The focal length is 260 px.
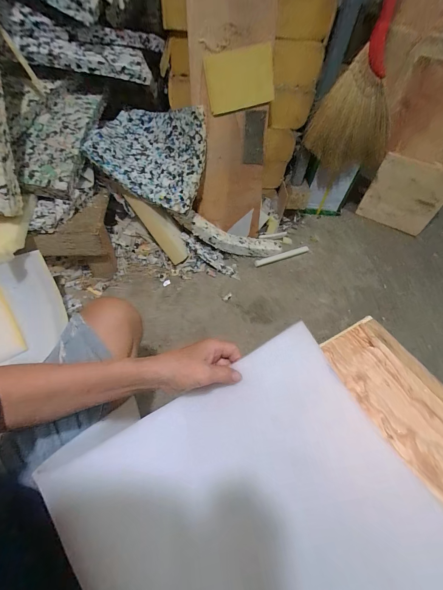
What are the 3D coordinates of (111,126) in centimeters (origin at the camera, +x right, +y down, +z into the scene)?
(-36.6, -56.1, 87.1)

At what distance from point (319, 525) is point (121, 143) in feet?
3.443

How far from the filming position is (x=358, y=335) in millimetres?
545

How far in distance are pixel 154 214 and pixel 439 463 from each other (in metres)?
0.964

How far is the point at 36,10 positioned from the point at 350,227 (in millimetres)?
1361

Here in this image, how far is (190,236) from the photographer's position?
1010mm

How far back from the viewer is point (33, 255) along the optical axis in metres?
0.756

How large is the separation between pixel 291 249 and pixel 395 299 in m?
0.452

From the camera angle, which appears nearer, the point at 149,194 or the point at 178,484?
the point at 178,484

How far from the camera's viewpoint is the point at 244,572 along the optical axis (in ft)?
1.021

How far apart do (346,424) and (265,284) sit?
0.681m

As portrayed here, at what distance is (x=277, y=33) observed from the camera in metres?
0.796

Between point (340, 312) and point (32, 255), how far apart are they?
102.0cm

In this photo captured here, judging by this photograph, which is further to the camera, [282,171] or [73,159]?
[282,171]

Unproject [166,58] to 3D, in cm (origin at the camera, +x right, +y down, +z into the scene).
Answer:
(-17.9, -77.6, 86.0)

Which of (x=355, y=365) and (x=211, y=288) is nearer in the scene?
(x=355, y=365)

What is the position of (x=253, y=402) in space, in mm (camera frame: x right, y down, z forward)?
(48, 161, 393)

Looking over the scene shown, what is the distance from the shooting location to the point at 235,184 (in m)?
1.016

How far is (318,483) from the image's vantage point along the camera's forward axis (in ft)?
1.153

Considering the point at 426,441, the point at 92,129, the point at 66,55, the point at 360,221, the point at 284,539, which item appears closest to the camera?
the point at 284,539

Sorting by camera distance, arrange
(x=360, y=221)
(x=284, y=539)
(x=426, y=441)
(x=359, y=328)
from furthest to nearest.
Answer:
(x=360, y=221)
(x=359, y=328)
(x=426, y=441)
(x=284, y=539)

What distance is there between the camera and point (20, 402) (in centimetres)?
31.2

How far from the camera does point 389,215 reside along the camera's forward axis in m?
1.271
